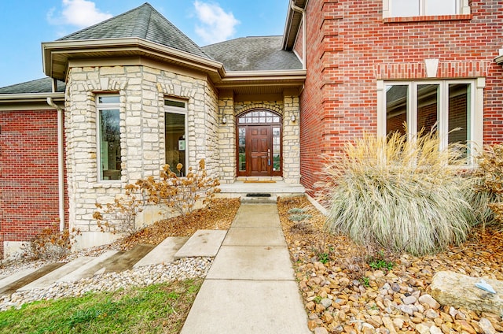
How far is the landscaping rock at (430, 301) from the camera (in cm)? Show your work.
Endpoints: (419, 297), (440, 306)
Physical size ≈ 18.6 cm
Apparent size = √((440 − 419)² + (306 − 297)²) = 23 px
Focal length ≈ 220 px
Depth = focal length × physical size ÷ apparent size = 220 × 18.6 ÷ 23 = 177.9 cm
